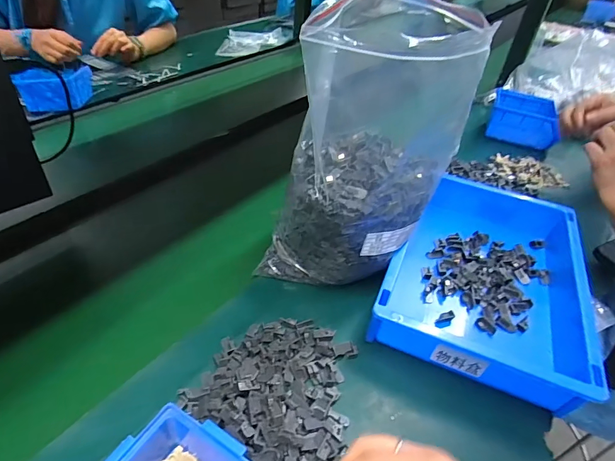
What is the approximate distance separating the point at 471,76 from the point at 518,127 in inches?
20.64

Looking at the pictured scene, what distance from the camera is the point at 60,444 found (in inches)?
12.22

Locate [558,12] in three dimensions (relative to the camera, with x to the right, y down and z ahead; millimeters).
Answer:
(1340, -1161, 2238)

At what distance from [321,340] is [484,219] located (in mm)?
343

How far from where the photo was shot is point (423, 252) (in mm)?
543

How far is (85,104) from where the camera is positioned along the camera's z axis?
0.879 metres

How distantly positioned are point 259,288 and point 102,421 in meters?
0.226

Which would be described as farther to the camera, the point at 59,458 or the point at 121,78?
the point at 121,78

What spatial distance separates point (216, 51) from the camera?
4.155 feet

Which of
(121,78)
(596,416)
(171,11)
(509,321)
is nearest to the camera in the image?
(509,321)

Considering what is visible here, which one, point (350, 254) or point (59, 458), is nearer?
point (59, 458)

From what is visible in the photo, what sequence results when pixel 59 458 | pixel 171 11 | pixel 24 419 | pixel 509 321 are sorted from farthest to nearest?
1. pixel 171 11
2. pixel 509 321
3. pixel 24 419
4. pixel 59 458

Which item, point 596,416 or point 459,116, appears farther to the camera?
point 596,416

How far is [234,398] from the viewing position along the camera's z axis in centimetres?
34.6

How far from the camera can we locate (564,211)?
0.566 meters

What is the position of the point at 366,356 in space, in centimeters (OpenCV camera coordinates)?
(6.4, 13.9, 42.2)

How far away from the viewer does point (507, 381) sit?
1.241ft

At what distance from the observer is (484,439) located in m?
0.380

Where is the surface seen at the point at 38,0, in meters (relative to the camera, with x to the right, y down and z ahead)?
(-0.708, -0.602, 1.009)

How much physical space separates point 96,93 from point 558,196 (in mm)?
1035

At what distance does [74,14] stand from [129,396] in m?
1.183

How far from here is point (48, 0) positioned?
3.368 ft

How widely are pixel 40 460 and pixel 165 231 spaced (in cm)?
43.9
